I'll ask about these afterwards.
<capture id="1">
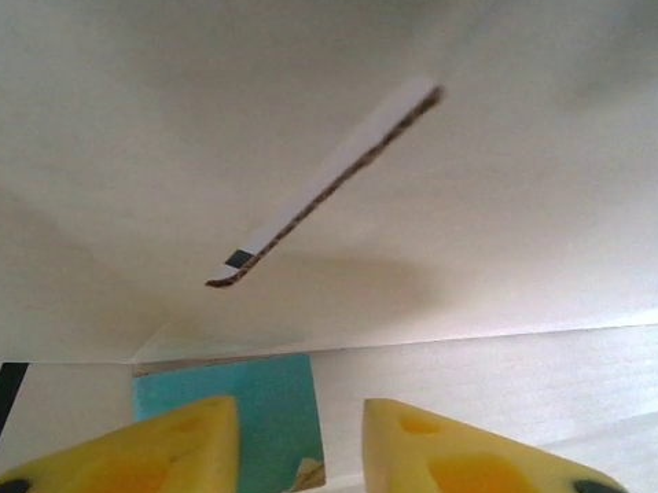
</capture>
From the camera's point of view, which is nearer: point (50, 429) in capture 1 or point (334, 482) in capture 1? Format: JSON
{"answer": "point (50, 429) in capture 1"}

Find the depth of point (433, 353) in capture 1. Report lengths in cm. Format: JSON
{"answer_cm": 13.4}

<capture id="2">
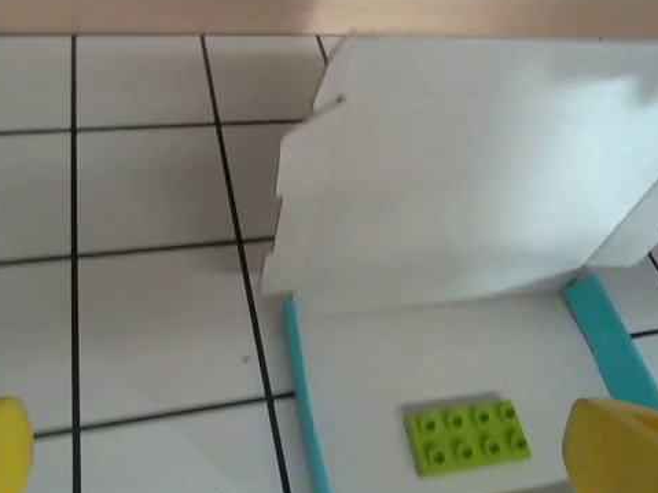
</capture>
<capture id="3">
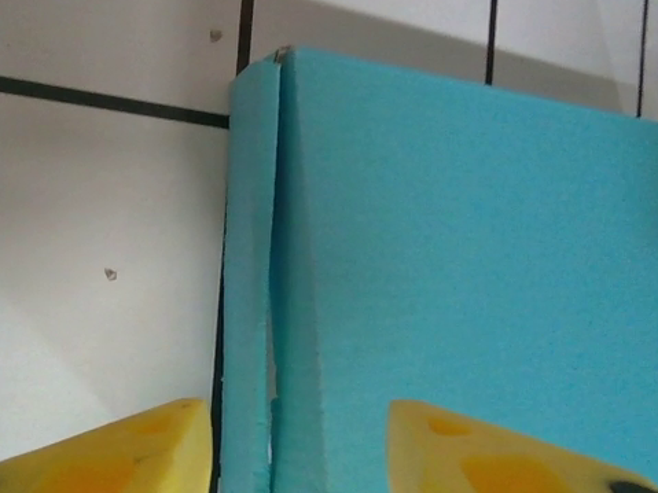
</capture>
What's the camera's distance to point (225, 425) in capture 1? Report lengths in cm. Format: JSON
{"answer_cm": 8.3}

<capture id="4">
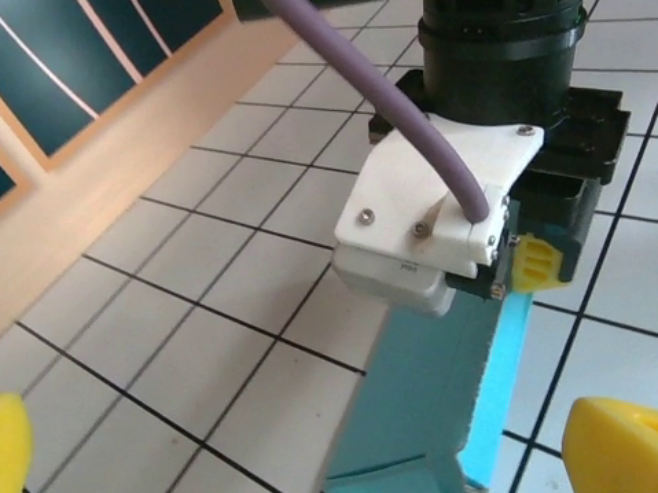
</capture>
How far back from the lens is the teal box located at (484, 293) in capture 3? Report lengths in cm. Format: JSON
{"answer_cm": 15.2}

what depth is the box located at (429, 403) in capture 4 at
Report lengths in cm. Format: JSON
{"answer_cm": 26.0}

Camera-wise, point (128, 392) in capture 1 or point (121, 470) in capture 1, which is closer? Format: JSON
{"answer": "point (121, 470) in capture 1"}

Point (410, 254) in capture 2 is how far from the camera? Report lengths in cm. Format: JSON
{"answer_cm": 30.2}

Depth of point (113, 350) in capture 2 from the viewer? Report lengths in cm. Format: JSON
{"answer_cm": 29.0}

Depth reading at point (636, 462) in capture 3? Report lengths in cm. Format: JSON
{"answer_cm": 18.1}

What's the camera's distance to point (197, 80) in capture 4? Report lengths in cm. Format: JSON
{"answer_cm": 68.9}

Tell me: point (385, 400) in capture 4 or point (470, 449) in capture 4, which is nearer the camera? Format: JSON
{"answer": "point (470, 449) in capture 4"}

